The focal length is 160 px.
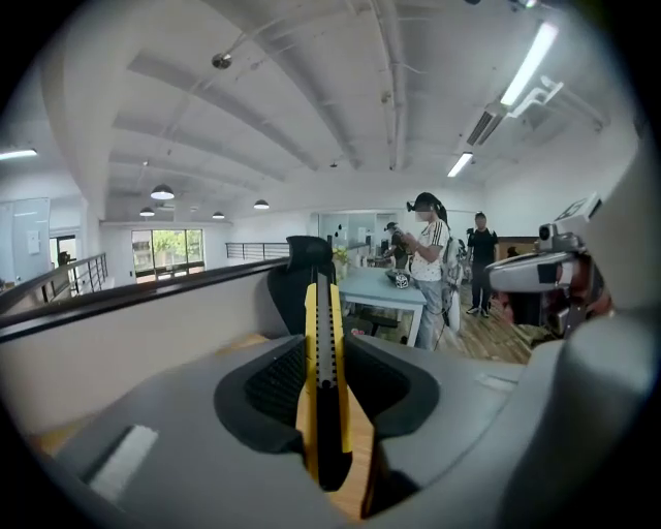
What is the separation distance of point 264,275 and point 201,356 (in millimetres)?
421

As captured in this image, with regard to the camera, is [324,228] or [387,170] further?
[324,228]

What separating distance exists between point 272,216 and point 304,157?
2770 mm

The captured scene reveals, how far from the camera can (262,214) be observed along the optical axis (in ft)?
20.696

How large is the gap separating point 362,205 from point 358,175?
1067mm

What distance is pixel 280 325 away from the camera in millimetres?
807

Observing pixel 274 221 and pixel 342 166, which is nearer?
pixel 342 166

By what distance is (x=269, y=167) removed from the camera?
4.899 m

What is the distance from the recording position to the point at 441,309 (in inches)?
43.13

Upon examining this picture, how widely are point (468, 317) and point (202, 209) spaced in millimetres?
9087

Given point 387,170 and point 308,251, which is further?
point 387,170

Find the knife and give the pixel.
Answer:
(322,393)

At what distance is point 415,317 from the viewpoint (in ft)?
3.109

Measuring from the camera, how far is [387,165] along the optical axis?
14.644ft

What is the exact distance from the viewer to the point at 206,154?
3.114 m

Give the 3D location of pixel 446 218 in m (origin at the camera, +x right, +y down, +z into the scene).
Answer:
(1.032, -0.376, 1.120)

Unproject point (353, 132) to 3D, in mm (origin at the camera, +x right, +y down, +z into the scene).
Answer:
(648, -3081, 3049)

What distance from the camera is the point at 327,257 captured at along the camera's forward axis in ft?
3.107
